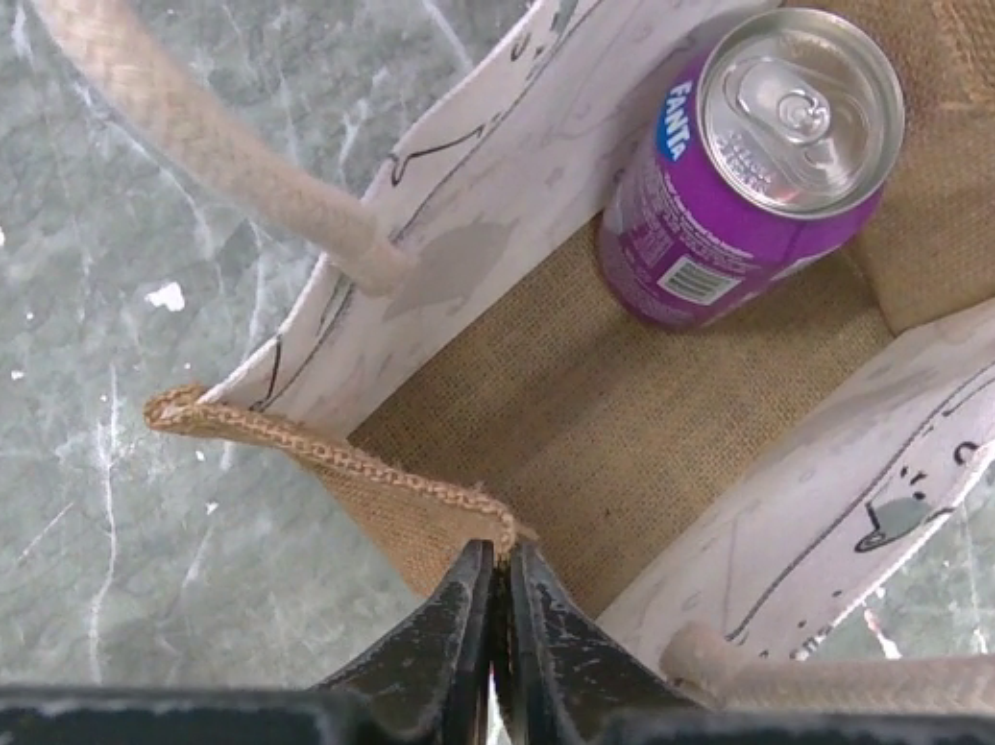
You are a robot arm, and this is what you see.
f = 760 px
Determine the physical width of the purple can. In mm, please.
Something like 60 millimetres.

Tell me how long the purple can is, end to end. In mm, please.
Somewhere around 112 millimetres.

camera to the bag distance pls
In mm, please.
I'd estimate 293 millimetres.

